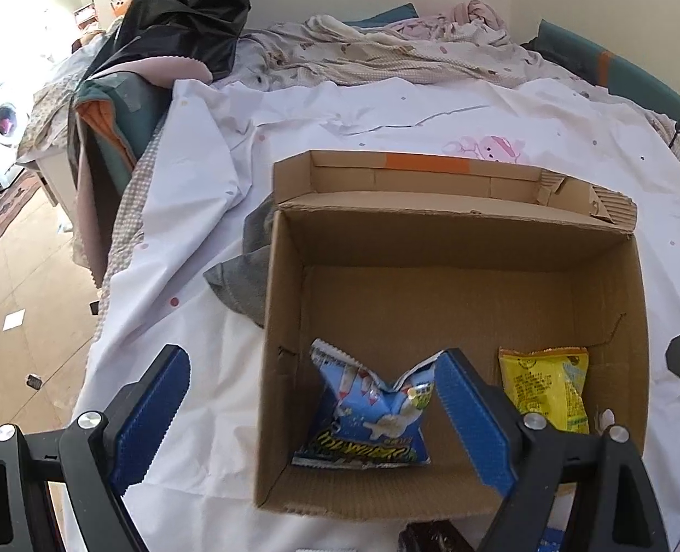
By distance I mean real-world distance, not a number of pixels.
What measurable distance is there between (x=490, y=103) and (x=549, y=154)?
25.4 centimetres

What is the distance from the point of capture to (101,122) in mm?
333

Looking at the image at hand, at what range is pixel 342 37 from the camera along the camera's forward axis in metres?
0.897

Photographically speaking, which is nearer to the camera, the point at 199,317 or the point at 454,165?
the point at 199,317

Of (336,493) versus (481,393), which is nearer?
(481,393)

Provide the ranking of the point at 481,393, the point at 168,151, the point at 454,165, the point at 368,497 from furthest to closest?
the point at 168,151 → the point at 454,165 → the point at 368,497 → the point at 481,393

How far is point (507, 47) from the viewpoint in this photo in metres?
0.840

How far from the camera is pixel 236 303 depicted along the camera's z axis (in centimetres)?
29.6

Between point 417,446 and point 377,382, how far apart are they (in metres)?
0.063

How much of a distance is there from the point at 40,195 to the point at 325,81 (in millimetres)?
1818

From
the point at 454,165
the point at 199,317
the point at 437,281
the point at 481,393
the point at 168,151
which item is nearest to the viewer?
the point at 481,393

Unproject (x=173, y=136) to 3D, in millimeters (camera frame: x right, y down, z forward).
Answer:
(-235, -199, 408)

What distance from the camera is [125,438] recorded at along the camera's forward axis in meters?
0.061

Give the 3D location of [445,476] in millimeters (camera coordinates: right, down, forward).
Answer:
(83, 152, 214)

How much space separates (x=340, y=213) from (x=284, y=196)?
0.043m

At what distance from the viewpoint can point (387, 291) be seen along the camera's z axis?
0.287 metres

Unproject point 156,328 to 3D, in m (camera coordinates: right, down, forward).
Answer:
(-0.186, 0.056, 0.305)

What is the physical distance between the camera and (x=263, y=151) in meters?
0.475

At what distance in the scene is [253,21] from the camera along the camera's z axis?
1165 mm

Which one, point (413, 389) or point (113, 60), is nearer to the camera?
point (413, 389)

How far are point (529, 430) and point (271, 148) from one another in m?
0.495

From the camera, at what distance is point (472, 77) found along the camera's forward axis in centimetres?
70.2

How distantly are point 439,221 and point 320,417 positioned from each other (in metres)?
0.157
